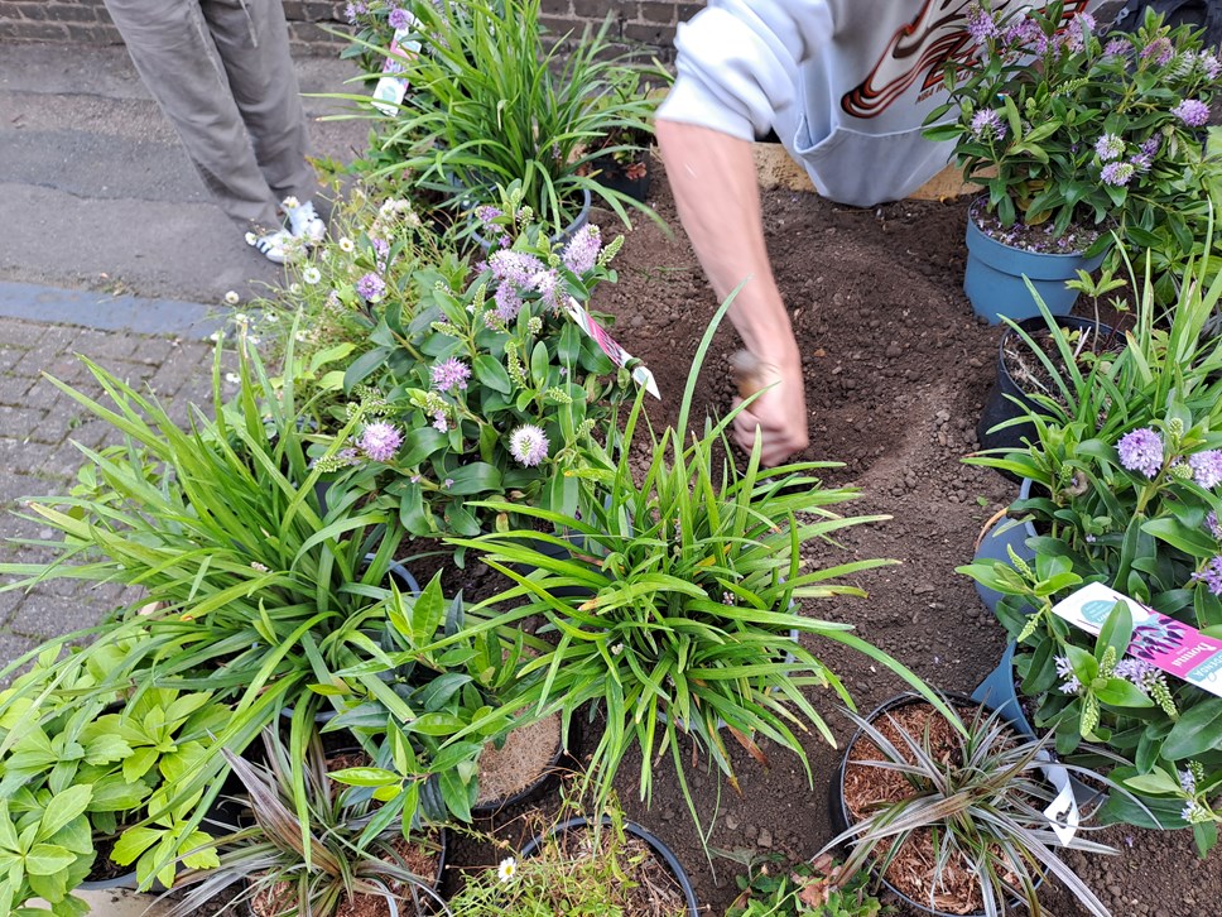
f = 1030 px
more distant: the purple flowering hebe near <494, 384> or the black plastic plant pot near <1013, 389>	black plastic plant pot
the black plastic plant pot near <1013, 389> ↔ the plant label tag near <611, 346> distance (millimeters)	497
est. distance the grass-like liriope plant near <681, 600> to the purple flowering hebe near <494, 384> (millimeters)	257
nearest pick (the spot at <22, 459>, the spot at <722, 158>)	spot at <722, 158>
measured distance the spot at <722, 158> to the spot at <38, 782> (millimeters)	833
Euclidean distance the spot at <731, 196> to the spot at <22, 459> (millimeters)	1338
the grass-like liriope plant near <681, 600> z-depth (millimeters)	908
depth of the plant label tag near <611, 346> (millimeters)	983
